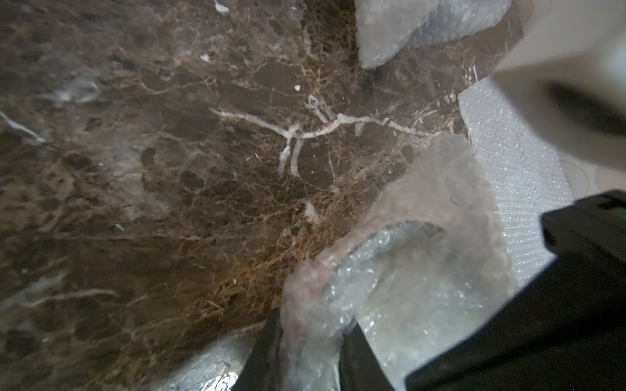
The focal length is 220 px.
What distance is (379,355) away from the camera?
4.96 inches

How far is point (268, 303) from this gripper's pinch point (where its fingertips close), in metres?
0.04

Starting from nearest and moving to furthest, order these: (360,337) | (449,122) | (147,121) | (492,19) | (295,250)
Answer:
(360,337), (147,121), (295,250), (492,19), (449,122)

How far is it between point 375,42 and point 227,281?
0.510 ft

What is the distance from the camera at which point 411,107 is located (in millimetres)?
206

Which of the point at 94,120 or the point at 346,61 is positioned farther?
the point at 346,61

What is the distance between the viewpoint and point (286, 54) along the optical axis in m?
0.14

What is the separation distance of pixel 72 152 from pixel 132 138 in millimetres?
21

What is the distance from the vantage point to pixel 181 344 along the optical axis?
3.99 inches

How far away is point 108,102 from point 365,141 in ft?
0.50

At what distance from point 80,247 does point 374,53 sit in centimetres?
17.8

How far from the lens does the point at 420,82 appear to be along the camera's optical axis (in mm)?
217

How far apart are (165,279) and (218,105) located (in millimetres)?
85

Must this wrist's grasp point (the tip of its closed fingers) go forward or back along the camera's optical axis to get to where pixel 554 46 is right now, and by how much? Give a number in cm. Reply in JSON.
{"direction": "back", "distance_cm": 4.9}

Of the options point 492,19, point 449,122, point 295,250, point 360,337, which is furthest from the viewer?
point 449,122

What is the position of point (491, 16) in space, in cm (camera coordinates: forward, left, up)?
(15.3, -12.8, 11.7)

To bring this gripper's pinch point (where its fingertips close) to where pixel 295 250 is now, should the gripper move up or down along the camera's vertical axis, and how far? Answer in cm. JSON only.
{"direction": "up", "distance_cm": 1.9}

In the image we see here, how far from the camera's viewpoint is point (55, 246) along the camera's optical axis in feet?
0.27

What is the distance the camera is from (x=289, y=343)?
2.86 inches

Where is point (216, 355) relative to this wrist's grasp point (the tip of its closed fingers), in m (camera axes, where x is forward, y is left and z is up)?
(0.013, 0.046, -0.024)

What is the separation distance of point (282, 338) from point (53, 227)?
0.10 meters

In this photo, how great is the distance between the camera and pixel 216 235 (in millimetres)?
113

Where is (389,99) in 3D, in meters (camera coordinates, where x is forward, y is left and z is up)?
(0.190, -0.069, 0.078)

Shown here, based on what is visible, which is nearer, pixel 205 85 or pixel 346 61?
pixel 205 85

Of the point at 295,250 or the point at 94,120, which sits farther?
the point at 295,250

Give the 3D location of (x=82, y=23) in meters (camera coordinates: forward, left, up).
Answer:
(0.093, 0.096, 0.068)

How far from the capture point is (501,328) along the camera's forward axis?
76mm
